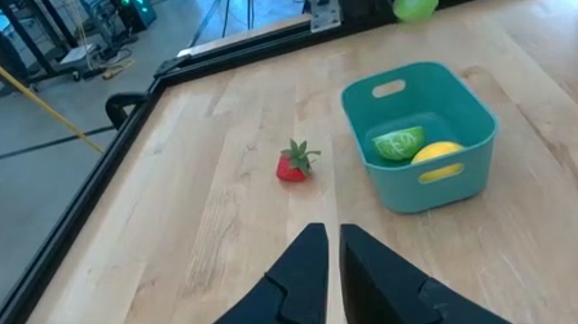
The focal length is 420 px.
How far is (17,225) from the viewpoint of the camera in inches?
85.68

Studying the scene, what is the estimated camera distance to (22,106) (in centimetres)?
384.7

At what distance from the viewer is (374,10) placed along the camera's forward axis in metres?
0.669

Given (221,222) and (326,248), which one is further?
(221,222)

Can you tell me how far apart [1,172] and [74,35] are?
1.653 metres

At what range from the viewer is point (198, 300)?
342 millimetres

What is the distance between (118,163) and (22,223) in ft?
6.500

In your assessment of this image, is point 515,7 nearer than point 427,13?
No

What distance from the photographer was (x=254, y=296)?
0.222 feet

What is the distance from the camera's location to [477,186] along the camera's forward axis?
0.322 m

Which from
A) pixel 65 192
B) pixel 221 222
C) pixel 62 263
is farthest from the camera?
pixel 65 192

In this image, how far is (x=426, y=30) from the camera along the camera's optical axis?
23.75 inches

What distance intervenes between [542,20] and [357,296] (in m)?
0.572

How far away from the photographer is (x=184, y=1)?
5.014 metres

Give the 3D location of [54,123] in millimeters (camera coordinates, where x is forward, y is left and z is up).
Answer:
(3204, 1774, 293)

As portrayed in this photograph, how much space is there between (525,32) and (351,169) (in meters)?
0.300

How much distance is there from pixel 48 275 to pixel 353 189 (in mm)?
322

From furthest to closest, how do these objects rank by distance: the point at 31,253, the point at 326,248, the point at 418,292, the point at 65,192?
1. the point at 65,192
2. the point at 31,253
3. the point at 326,248
4. the point at 418,292

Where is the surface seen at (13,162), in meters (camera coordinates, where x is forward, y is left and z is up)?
(2.859, 1.868, -0.001)

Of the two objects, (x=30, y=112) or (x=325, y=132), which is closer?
(x=325, y=132)

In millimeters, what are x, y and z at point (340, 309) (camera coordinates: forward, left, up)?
(292, -37, -104)

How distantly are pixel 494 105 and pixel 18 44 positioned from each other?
441.9 cm

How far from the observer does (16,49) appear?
12.320ft
